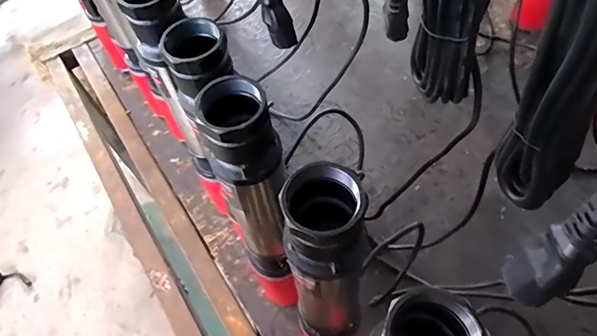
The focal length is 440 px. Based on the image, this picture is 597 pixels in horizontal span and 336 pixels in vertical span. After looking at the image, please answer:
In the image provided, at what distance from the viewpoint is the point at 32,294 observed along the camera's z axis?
4.918 feet

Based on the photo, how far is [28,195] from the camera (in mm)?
1718

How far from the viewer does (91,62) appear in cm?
98.0

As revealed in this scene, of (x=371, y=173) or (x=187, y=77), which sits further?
(x=371, y=173)

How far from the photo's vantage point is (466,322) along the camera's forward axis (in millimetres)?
232

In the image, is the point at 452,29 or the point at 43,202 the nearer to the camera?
the point at 452,29

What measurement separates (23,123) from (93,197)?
565 millimetres

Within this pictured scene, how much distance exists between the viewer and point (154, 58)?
46.7 cm

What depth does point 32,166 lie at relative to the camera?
178.3 centimetres

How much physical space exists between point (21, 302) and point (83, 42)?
983 millimetres

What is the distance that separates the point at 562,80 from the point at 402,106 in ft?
2.077

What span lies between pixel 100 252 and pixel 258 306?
1.099m

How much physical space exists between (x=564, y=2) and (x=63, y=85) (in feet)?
3.353

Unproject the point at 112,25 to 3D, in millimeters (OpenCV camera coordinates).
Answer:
(-314, -242, 742)

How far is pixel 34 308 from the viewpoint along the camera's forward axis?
1.473 meters

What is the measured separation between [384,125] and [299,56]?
10.01 inches

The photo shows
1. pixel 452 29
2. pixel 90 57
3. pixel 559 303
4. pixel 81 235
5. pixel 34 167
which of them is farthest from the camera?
pixel 34 167

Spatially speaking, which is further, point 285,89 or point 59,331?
point 59,331

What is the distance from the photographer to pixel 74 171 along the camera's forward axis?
1.790 meters

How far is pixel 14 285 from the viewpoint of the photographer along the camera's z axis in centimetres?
152.5

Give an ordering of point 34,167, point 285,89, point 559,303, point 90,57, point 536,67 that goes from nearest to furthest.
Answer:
point 536,67
point 559,303
point 285,89
point 90,57
point 34,167

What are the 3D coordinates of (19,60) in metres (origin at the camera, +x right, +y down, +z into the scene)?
(-1.297, -0.502, 2.041)

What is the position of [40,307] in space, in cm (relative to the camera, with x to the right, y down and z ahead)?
(-86.8, 46.9, 147.6)
